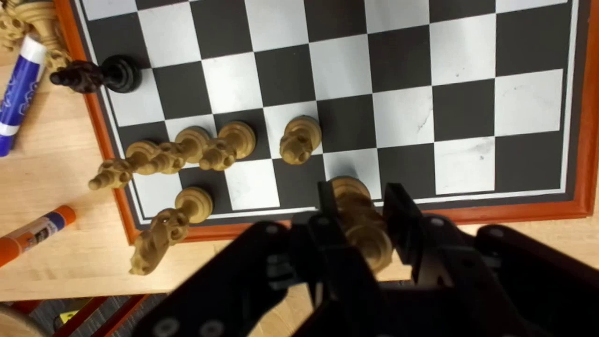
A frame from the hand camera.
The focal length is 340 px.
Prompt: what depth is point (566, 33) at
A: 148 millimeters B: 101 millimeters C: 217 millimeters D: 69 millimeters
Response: C

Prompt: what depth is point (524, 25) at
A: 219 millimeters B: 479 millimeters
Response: A

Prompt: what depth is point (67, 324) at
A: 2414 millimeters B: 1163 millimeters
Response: B

